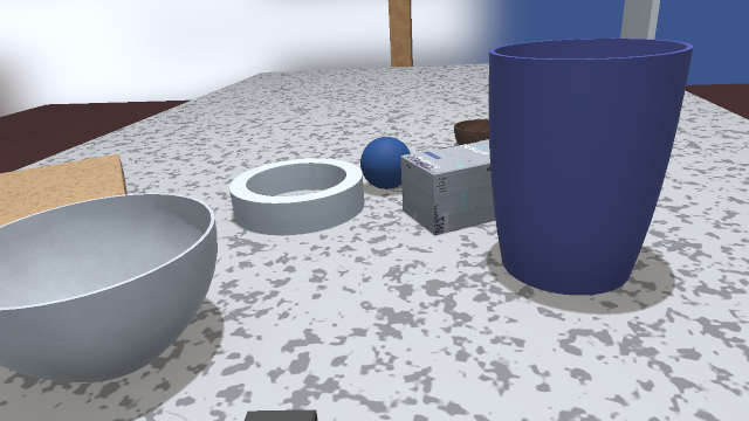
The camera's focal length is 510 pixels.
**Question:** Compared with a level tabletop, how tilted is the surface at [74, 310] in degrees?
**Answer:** about 88 degrees

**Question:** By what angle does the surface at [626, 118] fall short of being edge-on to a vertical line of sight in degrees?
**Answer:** about 2 degrees

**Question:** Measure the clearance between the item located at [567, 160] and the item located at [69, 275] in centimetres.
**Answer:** about 14 centimetres

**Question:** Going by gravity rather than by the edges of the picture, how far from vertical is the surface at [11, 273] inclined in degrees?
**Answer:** about 17 degrees

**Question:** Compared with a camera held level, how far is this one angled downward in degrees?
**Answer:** about 23 degrees

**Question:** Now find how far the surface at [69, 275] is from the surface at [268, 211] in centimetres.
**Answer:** about 12 centimetres

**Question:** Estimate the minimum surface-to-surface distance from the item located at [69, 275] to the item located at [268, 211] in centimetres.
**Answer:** about 8 centimetres

